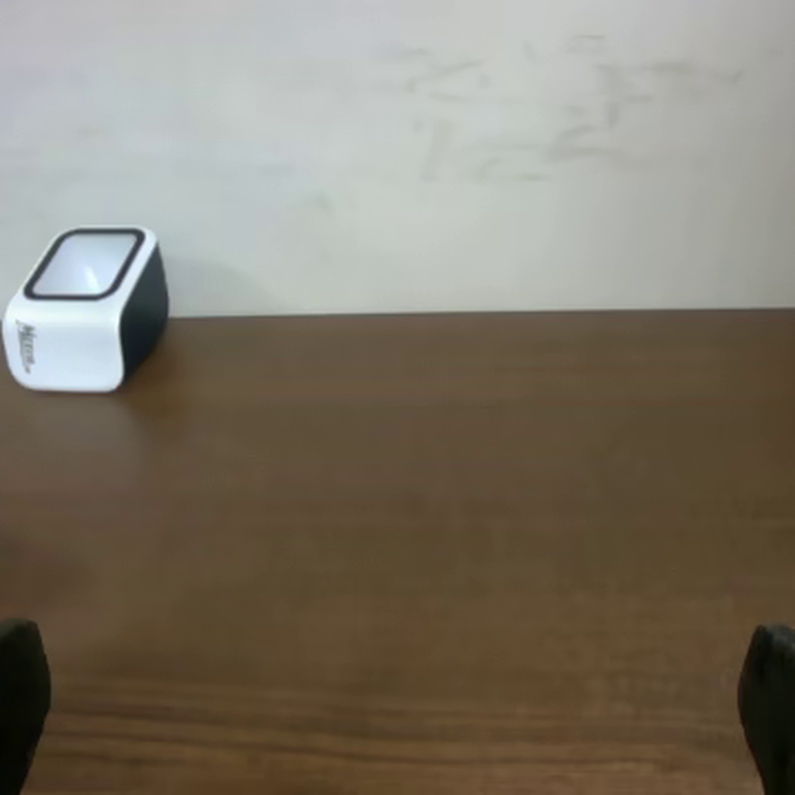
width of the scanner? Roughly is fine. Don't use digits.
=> one hundred twenty-three millimetres
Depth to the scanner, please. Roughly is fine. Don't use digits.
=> five hundred five millimetres
